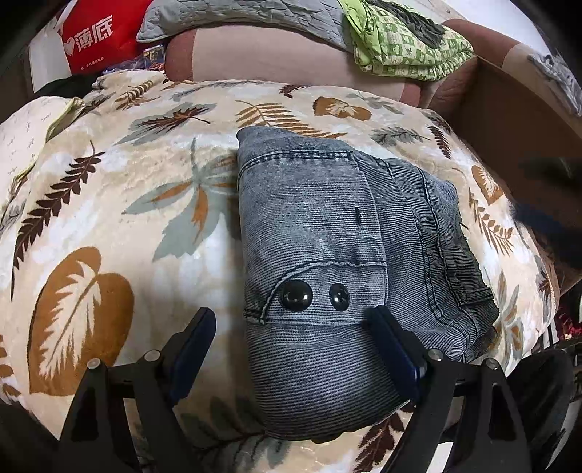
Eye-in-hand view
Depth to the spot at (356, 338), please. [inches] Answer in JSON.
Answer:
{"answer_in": 3.7}
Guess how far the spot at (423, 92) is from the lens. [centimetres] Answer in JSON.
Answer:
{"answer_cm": 51.0}
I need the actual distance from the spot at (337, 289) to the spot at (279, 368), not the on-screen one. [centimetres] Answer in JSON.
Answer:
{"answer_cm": 4.5}
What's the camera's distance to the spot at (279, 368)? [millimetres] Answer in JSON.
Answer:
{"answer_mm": 83}
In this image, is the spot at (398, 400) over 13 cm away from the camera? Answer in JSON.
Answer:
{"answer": false}
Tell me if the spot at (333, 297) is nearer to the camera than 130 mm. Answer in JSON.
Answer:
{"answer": true}
